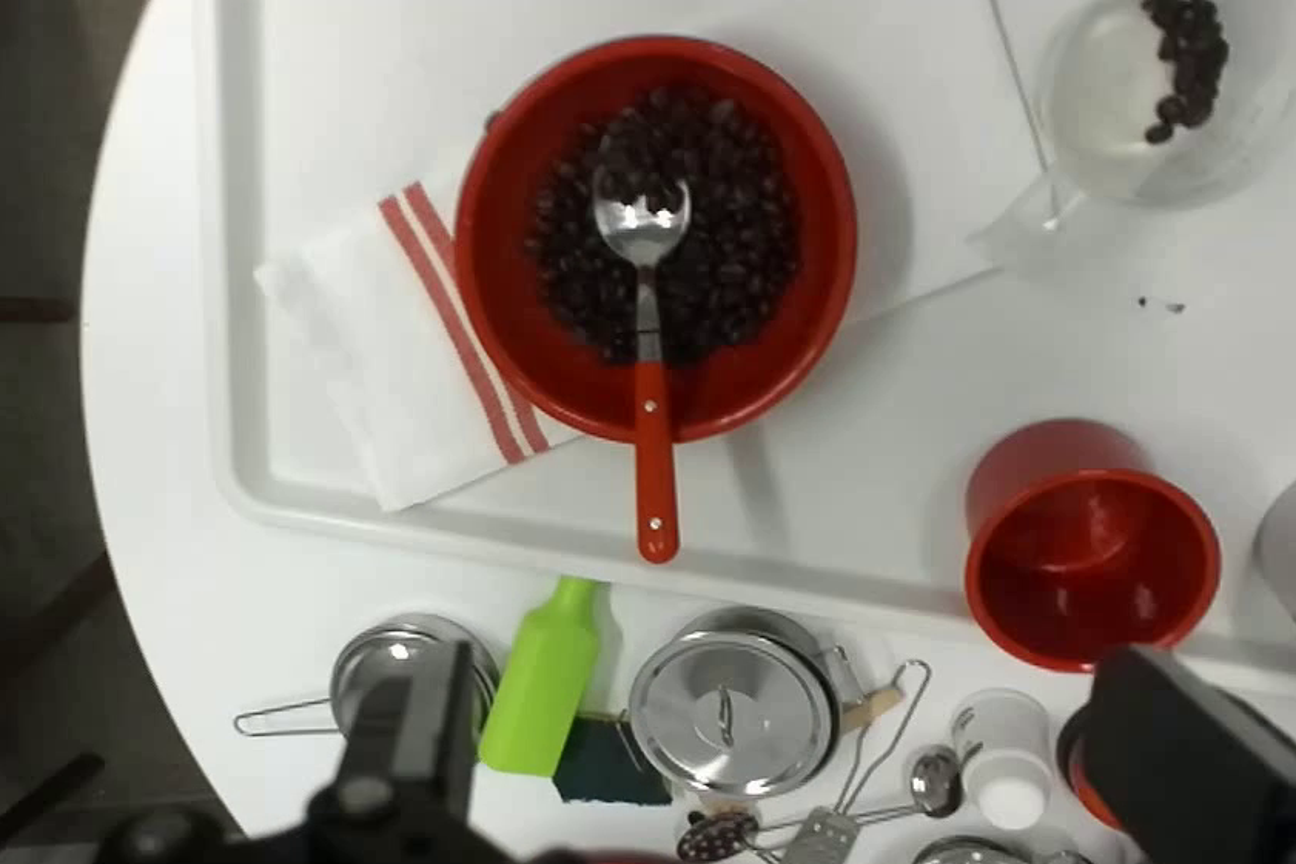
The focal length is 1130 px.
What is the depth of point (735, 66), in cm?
43.1
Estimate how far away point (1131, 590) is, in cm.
48.5
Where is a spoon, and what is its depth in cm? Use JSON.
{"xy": [649, 379], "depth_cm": 49.1}
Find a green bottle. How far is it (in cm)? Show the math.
Position in the image: (544, 678)
Opposite edges: (513, 773), (580, 580)
Size in pixels = sqrt((580 - 513)**2 + (773 - 580)**2) = 204 px
Real size ~ 11.2 cm
Depth = focal length * real size / size in pixels = 1130 * 11.2 / 204 = 62.0 cm
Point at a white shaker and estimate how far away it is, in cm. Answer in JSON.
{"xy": [1005, 755], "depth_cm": 53.1}
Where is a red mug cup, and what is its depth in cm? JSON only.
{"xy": [1091, 564], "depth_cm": 51.8}
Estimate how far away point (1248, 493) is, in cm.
50.4
